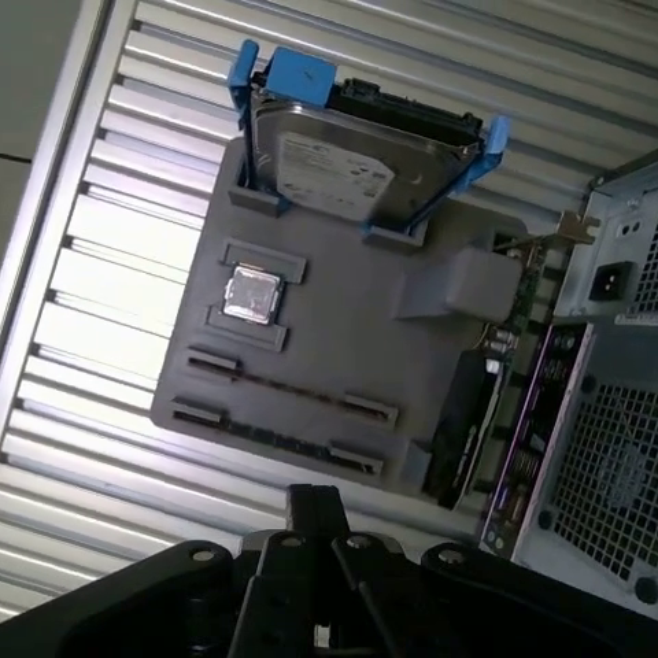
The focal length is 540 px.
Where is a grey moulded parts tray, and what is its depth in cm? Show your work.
Pixel: (296, 363)
Edge pixels: (295, 463), (361, 232)
Size in the image = √((361 - 295)² + (463 - 232)²) = 240 px
Real size ≈ 16.4 cm
Depth = focal length × real size / size in the image = 540 × 16.4 / 240 = 36.9 cm
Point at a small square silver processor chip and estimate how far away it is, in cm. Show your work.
Pixel: (251, 288)
Edge pixels: (227, 287), (277, 301)
Size in the image = √((277 - 227)² + (301 - 287)²) = 52 px
Real size ≈ 3.4 cm
Depth = focal length × real size / size in the image = 540 × 3.4 / 52 = 35.3 cm
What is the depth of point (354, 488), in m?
0.379
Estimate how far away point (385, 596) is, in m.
0.087
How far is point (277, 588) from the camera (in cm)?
9.0
